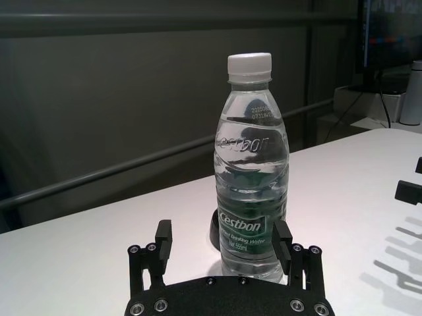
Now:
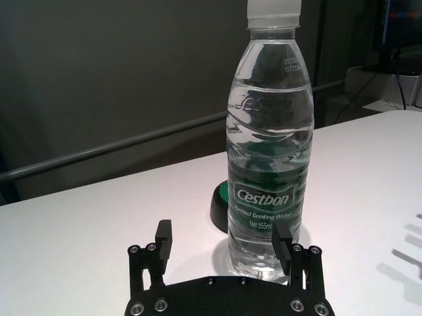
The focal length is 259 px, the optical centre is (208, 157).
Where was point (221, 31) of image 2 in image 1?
[213, 58]
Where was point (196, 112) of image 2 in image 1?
[192, 134]
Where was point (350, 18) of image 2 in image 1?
[334, 42]
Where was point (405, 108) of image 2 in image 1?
[389, 125]
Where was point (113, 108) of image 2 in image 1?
[112, 134]
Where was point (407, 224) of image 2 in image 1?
[388, 236]
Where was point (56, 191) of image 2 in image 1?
[57, 215]
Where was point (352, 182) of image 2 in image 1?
[337, 200]
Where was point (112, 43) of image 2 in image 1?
[112, 73]
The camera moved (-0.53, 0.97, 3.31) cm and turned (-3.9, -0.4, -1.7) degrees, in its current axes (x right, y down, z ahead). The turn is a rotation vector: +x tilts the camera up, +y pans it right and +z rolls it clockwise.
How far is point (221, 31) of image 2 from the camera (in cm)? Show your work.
Match in image 1: (213, 58)
Lens distortion: small
Corrected for the turn = (213, 58) rotated by (3.9, 0.4, 1.7) degrees = (218, 37)
Parallax in y = 37 − 31 = 6 px, too small to triangulate
Depth ≈ 85.3 cm
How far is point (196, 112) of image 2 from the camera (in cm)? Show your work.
Match in image 1: (192, 134)
Lens distortion: small
Corrected for the turn = (192, 134) rotated by (3.9, 0.4, 1.7) degrees = (195, 116)
Parallax in y = 116 − 112 = 4 px, too small to triangulate
Depth ≈ 92.1 cm
